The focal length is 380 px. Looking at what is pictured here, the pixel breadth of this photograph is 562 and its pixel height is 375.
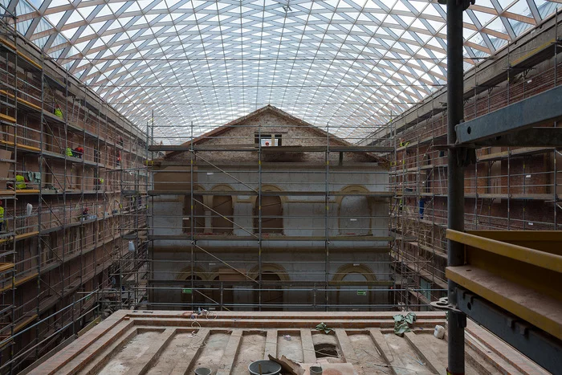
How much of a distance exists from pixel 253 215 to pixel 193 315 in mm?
7842

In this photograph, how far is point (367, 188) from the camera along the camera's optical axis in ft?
60.1

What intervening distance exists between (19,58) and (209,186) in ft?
29.2

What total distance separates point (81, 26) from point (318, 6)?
15.4 m

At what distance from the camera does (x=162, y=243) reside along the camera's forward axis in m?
17.7

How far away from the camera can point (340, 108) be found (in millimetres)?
46906

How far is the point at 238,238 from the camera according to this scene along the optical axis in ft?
55.1

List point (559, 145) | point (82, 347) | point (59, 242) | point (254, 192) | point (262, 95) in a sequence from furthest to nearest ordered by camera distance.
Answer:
point (262, 95) → point (59, 242) → point (254, 192) → point (82, 347) → point (559, 145)

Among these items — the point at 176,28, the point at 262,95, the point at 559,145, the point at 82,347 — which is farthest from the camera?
the point at 262,95

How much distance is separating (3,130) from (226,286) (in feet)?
36.0

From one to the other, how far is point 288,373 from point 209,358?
216cm

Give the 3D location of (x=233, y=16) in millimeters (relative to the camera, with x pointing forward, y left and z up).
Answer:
(28562, 3592, 12860)

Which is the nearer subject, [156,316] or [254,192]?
[156,316]

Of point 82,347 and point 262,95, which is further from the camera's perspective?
point 262,95

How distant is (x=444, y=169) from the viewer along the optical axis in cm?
2400

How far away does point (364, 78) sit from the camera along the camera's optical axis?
35250 millimetres

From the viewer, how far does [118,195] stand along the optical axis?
32.8 meters

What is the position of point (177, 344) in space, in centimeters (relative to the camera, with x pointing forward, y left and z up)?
(902, 247, -374)

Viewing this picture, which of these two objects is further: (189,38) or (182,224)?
(189,38)

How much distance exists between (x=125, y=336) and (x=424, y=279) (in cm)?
2100

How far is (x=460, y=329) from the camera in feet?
14.4

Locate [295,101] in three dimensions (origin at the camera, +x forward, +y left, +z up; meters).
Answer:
(50.47, -1.87, 11.41)

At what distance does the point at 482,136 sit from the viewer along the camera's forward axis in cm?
347
